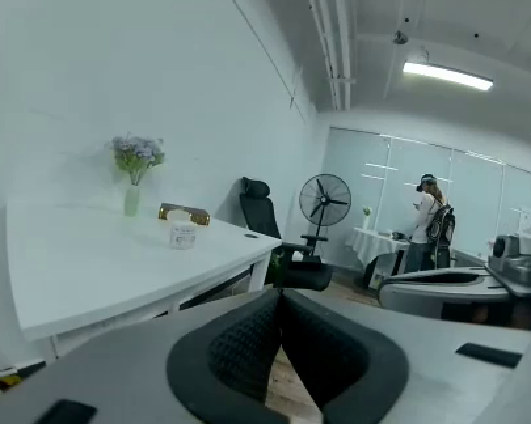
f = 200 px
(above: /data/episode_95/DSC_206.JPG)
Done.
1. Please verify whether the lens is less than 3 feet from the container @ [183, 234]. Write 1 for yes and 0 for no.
1
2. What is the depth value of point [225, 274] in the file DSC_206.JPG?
~1.8 feet.
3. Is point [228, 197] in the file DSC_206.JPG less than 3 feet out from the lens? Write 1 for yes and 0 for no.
0
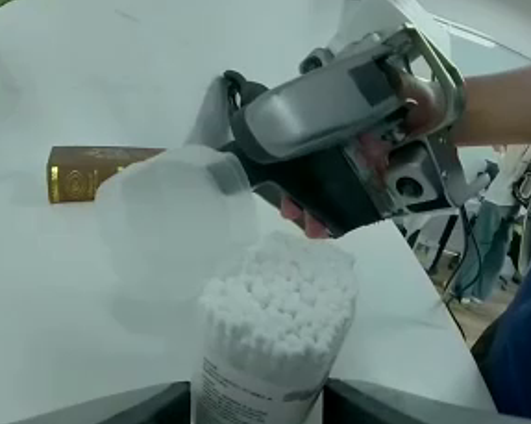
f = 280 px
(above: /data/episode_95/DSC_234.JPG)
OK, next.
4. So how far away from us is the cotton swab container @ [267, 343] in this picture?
~0.2 feet.
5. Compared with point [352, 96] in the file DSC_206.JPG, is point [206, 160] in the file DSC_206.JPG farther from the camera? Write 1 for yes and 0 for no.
0
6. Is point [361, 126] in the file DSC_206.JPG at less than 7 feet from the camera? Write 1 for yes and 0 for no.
0
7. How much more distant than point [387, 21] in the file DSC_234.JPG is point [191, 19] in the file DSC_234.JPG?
~2.0 feet.
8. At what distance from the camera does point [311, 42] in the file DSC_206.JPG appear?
~7.3 feet.
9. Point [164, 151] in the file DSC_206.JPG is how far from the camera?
~3.1 feet.
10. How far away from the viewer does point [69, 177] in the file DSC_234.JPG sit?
~1.0 feet.
